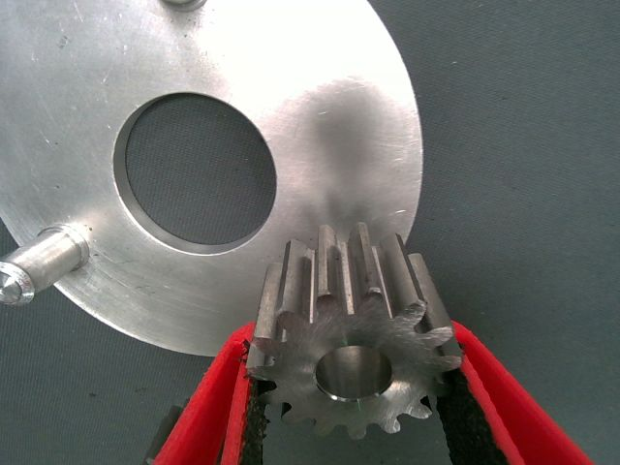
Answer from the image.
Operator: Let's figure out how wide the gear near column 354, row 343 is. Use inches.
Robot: around 1.6 in
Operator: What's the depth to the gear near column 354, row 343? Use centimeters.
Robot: around 7.2 cm
